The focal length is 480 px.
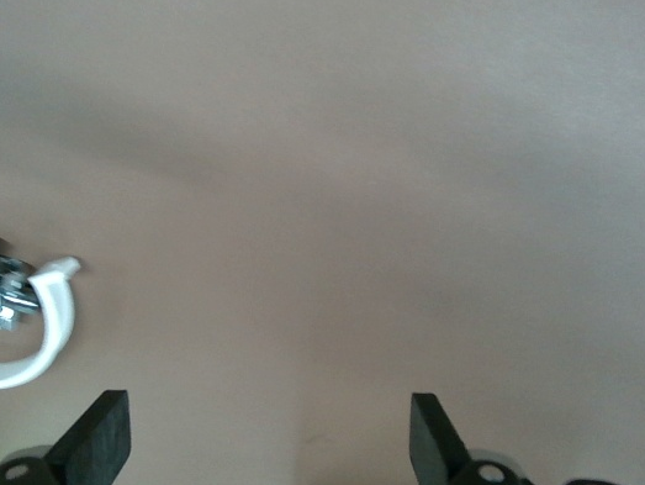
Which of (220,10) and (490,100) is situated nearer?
(220,10)

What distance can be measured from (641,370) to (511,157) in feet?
0.799

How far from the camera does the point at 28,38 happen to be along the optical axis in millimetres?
296

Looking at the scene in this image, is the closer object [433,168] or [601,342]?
[433,168]

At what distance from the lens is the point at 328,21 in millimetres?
299

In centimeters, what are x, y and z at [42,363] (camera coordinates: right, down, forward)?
(-22.8, 9.9, 37.8)

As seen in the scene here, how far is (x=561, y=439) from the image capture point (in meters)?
0.465

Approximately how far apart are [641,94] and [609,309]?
172 millimetres

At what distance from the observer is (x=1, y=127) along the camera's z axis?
12.56 inches

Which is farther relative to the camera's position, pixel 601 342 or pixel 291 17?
pixel 601 342

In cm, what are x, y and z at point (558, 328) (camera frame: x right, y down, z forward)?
(19.6, 7.2, 40.8)

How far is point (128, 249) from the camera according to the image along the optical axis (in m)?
0.363

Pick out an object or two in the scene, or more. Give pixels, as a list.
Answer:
- white curved band (54, 316)

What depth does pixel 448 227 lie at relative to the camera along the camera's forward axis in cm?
36.4

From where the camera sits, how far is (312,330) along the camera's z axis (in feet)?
1.315

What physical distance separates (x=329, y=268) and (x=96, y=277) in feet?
0.609

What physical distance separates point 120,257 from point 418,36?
0.881 ft

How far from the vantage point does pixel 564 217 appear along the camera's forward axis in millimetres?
364
